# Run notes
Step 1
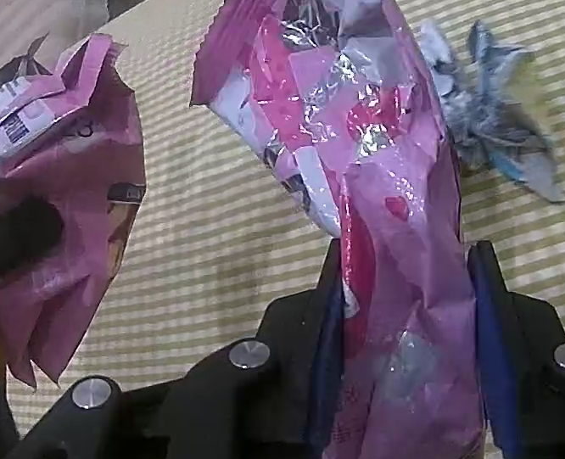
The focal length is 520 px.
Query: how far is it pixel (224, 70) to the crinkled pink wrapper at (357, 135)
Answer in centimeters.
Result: around 4.2 centimetres
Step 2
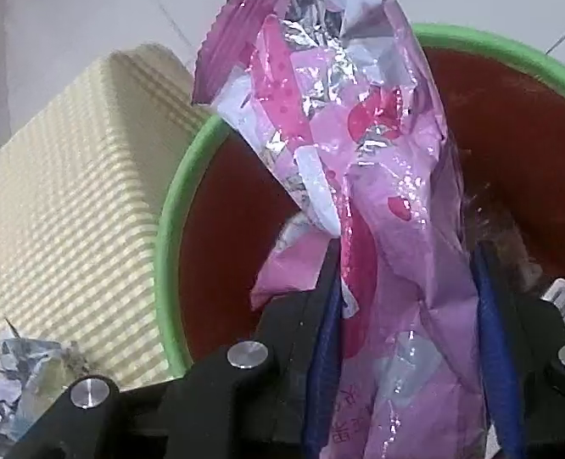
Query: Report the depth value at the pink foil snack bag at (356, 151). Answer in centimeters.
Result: around 11.2 centimetres
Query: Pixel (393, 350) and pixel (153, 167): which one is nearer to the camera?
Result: pixel (393, 350)
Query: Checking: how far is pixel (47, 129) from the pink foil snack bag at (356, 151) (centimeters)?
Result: around 41.0 centimetres
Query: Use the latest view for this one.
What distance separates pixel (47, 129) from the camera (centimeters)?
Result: around 44.1 centimetres
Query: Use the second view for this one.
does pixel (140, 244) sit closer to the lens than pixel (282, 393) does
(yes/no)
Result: no
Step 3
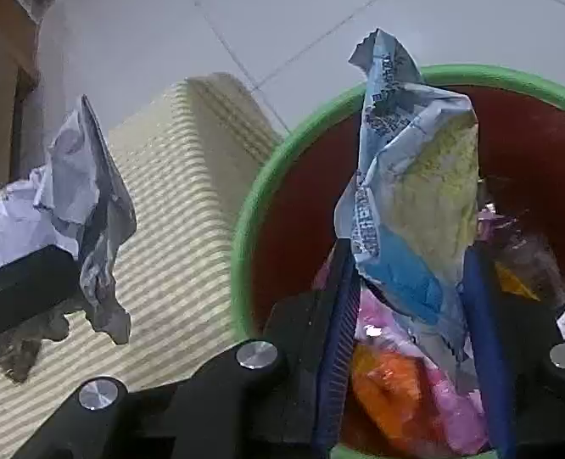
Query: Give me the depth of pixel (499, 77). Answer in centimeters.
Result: around 28.8 centimetres
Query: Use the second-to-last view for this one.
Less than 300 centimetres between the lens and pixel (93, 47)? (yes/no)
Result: yes
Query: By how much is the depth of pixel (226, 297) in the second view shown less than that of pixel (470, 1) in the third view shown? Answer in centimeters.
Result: 68.5 centimetres
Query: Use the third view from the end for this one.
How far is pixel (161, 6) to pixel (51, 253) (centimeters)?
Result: around 38.9 centimetres
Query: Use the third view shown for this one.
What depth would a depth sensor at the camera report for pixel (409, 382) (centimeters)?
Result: around 27.3 centimetres
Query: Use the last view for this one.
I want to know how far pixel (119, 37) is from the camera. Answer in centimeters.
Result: around 176.3 centimetres
